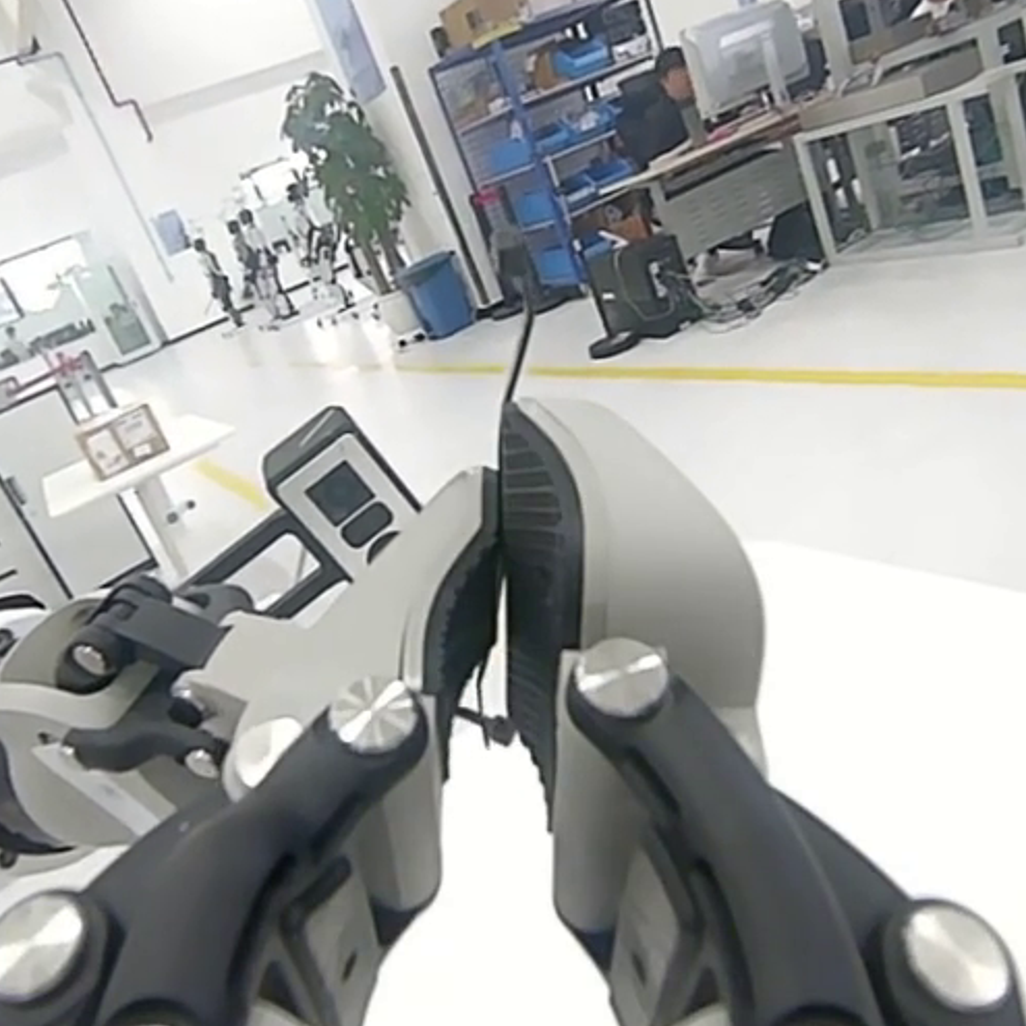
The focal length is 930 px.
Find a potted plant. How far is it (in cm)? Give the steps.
Position in the image: (324, 125)
Endpoints: (302, 82), (401, 264)
Span in pixels = √((401 − 302)² + (264 − 82)²) = 207 px
Actual span ≈ 114.8 cm
Depth = focal length × actual span ÷ span in pixels = 930 × 114.8 ÷ 207 = 515.8 cm
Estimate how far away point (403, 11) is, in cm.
437.1
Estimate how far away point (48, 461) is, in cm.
336.0
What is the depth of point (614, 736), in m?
0.086
